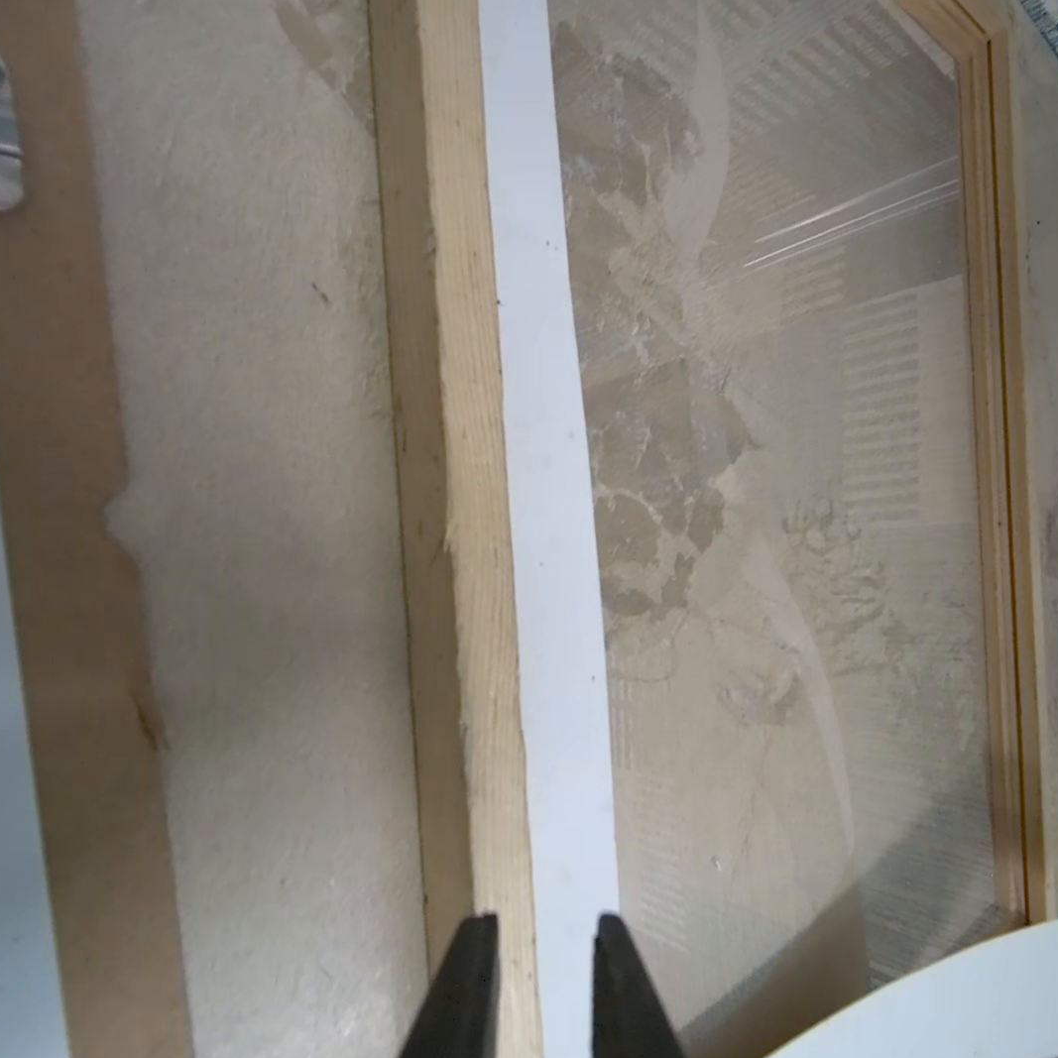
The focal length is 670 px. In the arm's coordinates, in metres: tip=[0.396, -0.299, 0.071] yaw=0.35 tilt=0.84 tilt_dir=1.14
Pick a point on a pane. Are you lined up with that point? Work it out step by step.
Pane: pixel (762, 165)
Where the gripper would land, going straight down: (375, 862)
Error right in the image ≈ 0.130 m
Error up in the image ≈ 0.190 m
Image right, in the arm's axes = (cos(yaw), sin(yaw)) = (cos(0.35), sin(0.35)) = (0.939, 0.343)
Image up, in the arm's axes = (-sin(yaw), cos(yaw)) = (-0.343, 0.939)
Move = error right * image right + error up * image up = 0.130 * (0.939, 0.343) + 0.190 * (-0.343, 0.939) = (0.057, 0.223) m
Target = tip + move = (0.396, -0.299) + (0.057, 0.223) = (0.453, -0.076) m
Length of the move = sqrt(0.057^2 + 0.223^2) = 0.230 m
Lined up (within 0.02 m)? 0.230 >= 0.02, so no
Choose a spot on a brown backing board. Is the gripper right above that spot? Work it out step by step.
Brown backing board: pixel (35, 248)
Where the gripper would land, going straight down: (375, 862)
Error right in the image ≈ -0.060 m
Error up in the image ≈ 0.098 m
Image right, in the arm's axes = (cos(yaw), sin(yaw)) = (cos(0.35), sin(0.35)) = (0.939, 0.343)
Image up, in the arm's axes = (-sin(yaw), cos(yaw)) = (-0.343, 0.939)
Move = error right * image right + error up * image up = -0.060 * (0.939, 0.343) + 0.098 * (-0.343, 0.939) = (-0.090, 0.071) m
Target = tip + move = (0.396, -0.299) + (-0.090, 0.071) = (0.306, -0.228) m
Length of the move = sqrt((-0.090)^2 + 0.071^2) = 0.115 m
Lined up (within 0.02 m)? 0.115 >= 0.02, so no
